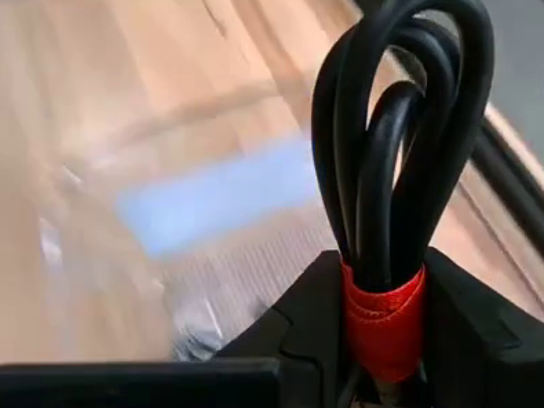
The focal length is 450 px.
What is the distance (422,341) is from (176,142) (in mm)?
240

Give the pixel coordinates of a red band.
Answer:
(383, 323)

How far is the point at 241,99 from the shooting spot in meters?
0.308

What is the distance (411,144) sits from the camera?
0.086 metres

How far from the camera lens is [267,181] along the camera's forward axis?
282 mm

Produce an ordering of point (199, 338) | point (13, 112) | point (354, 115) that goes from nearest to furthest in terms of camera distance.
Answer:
1. point (354, 115)
2. point (199, 338)
3. point (13, 112)

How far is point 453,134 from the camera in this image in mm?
82

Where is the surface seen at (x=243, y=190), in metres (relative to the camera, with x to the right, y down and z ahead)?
(-0.017, -0.008, 0.280)

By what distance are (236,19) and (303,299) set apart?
30.8 centimetres

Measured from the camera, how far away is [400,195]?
0.284 feet

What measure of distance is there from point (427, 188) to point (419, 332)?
0.028 metres

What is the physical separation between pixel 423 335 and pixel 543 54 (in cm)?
162.9

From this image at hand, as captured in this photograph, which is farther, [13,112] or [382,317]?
[13,112]

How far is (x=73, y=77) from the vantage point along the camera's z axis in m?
0.322

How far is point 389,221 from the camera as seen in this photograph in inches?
3.24

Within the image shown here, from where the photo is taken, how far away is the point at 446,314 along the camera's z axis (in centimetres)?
7.1

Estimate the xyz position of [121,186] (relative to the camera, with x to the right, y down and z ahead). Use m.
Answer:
(-0.089, -0.011, 0.285)

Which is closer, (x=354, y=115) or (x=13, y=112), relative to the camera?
(x=354, y=115)
